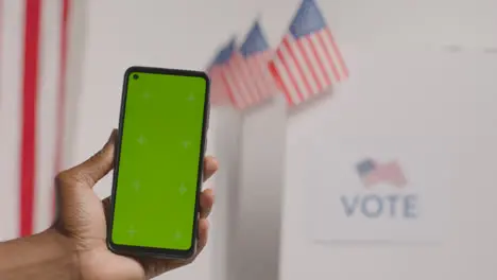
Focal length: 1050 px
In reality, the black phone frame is 7.3cm wide.
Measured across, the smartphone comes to 7.2cm.
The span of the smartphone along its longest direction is 15.7cm.
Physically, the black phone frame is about 15.5cm in length.
